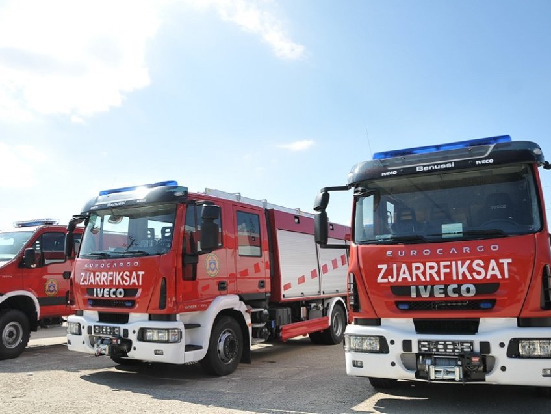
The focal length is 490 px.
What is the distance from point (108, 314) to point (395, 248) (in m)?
4.22

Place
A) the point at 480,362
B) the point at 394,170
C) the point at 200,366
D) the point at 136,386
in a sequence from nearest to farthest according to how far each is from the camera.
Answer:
the point at 480,362 → the point at 394,170 → the point at 136,386 → the point at 200,366

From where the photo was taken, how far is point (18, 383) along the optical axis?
6.86 metres

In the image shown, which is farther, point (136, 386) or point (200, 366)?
point (200, 366)

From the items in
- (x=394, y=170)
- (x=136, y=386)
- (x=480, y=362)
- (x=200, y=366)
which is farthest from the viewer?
(x=200, y=366)

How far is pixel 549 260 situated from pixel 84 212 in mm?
6412

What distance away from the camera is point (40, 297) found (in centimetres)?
937

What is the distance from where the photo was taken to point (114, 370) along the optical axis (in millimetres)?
7965

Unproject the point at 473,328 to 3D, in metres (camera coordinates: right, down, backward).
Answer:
(1.98, 1.21, -4.95)

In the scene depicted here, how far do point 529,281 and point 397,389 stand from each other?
7.43ft

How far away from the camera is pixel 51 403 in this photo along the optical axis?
5754mm

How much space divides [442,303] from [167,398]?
343cm

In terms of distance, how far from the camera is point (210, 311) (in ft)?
23.0

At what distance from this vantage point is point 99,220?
300 inches

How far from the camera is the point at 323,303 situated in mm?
10773

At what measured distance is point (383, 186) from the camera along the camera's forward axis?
5.73m

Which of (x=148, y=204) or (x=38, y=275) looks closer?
(x=148, y=204)

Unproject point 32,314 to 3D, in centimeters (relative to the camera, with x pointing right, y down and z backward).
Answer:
(-456, 202, -929)

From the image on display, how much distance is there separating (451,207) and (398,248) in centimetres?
72

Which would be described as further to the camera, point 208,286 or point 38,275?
point 38,275

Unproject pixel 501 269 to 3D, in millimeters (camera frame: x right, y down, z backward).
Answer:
(2218, 614, -4840)

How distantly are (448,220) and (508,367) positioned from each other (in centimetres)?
154

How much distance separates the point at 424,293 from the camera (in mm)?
5121
